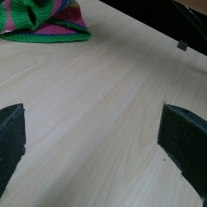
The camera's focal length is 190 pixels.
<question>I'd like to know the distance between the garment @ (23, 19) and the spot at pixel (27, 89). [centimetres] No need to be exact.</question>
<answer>That's roughly 11 cm.</answer>
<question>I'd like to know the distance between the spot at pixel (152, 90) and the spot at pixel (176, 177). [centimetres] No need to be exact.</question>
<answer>That's roughly 13 cm.</answer>
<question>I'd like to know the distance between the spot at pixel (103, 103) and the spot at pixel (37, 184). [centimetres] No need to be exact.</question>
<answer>That's roughly 12 cm.</answer>
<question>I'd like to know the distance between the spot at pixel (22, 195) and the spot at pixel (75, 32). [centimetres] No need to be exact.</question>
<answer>That's roughly 27 cm.</answer>
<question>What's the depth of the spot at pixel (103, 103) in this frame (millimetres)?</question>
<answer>The depth is 228 mm.</answer>
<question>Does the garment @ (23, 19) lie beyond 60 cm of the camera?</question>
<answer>No</answer>
